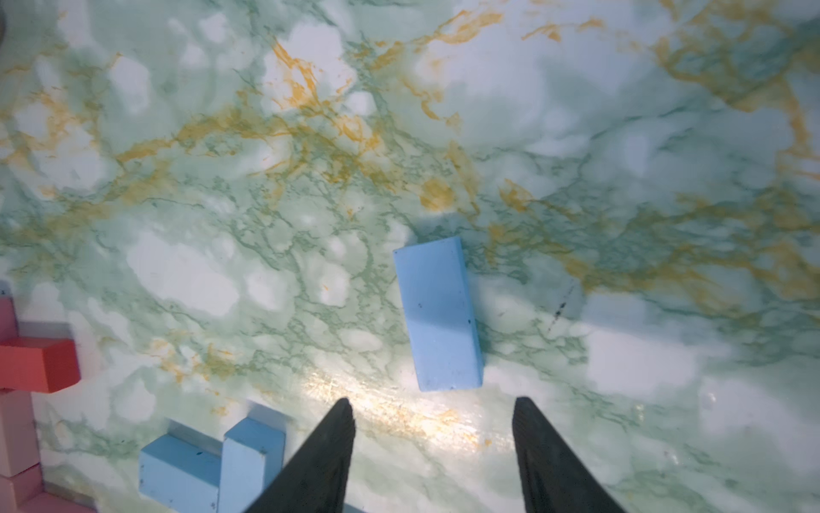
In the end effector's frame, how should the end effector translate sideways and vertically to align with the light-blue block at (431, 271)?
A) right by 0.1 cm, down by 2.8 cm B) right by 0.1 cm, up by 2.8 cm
B)
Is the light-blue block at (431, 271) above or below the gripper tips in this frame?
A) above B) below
A)
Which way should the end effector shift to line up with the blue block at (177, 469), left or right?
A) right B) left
B)
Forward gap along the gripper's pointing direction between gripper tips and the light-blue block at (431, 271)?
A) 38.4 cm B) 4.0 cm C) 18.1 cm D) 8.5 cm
B)
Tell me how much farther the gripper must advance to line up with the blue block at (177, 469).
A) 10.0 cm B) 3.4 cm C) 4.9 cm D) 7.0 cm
B)
